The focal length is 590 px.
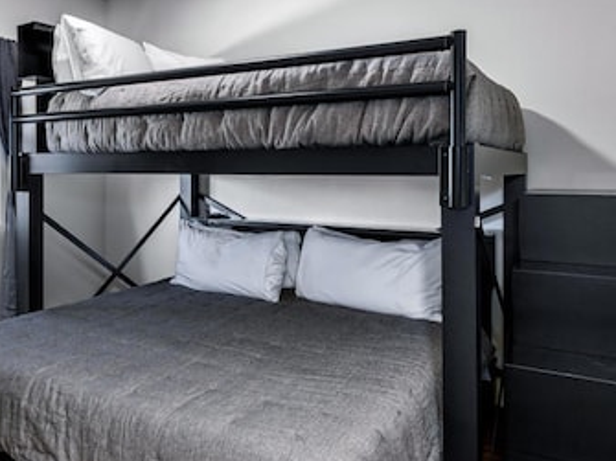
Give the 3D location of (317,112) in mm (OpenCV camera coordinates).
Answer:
(24, -387, 1924)

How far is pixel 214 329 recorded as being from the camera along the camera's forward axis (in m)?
2.36

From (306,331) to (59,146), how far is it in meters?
1.36

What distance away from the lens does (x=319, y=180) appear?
11.3ft

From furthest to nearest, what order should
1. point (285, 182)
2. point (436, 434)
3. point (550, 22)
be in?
point (285, 182) → point (550, 22) → point (436, 434)

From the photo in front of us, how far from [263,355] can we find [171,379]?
0.38m

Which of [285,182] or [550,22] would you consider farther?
[285,182]

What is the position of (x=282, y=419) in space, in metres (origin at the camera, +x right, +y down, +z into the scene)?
(-0.07, 0.49, 1.55)

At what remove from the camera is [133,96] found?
92.0 inches

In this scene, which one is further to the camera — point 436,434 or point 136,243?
point 136,243

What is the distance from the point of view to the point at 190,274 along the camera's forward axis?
3.17 meters

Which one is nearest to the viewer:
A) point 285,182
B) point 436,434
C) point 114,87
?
point 436,434

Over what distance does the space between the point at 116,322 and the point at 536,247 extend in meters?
1.69

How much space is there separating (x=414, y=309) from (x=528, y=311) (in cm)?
53

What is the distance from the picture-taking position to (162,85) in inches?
90.1

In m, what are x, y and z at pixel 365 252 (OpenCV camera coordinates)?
(0.26, 0.10, 2.81)

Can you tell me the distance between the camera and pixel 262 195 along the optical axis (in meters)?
3.65

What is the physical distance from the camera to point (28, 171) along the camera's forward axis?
2.56 metres

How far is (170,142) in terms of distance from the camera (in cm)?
220

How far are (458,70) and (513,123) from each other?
865mm

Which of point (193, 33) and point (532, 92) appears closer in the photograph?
point (532, 92)

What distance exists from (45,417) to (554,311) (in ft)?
5.62

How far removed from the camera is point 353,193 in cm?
336
